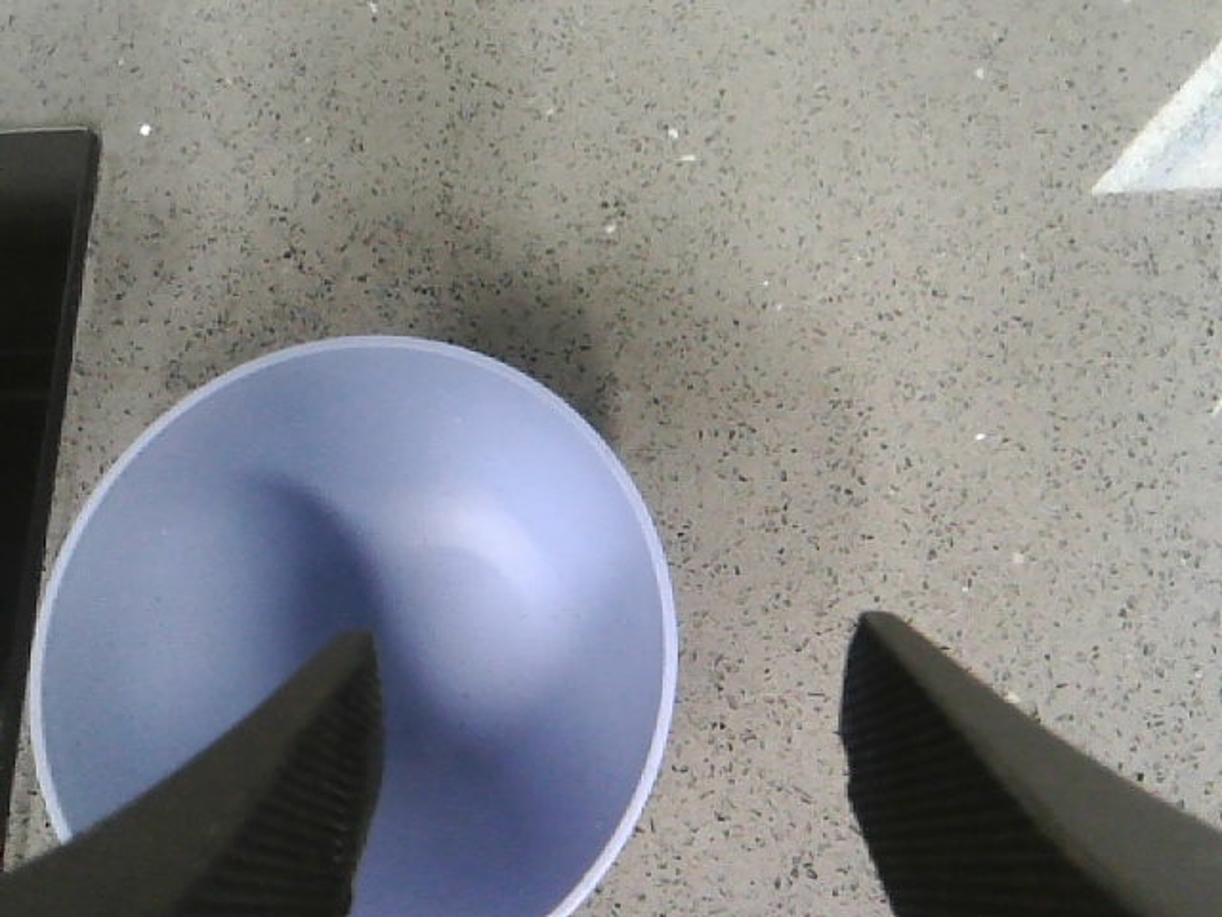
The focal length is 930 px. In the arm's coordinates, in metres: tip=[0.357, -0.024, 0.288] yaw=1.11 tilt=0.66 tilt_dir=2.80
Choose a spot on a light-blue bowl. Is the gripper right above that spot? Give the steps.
Light-blue bowl: pixel (401, 488)
Spot straight below the gripper: (661, 705)
Error right in the picture ≈ -0.076 m
Error up in the picture ≈ 0.064 m
Picture right, in the arm's axes = (cos(yaw), sin(yaw)) = (cos(1.11), sin(1.11)) = (0.445, 0.896)
Picture up, in the arm's axes = (-sin(yaw), cos(yaw)) = (-0.896, 0.445)
Move = error right × picture right + error up × picture up = -0.076 × (0.445, 0.896) + 0.064 × (-0.896, 0.445) = (-0.091, -0.040) m
New position = tip + move = (0.357, -0.024) + (-0.091, -0.040) = (0.266, -0.064) m
Length of the move = √((-0.091)² + (-0.040)²) = 0.099 m
Lined up (within 0.02 m)? 0.099 ≥ 0.02, so no
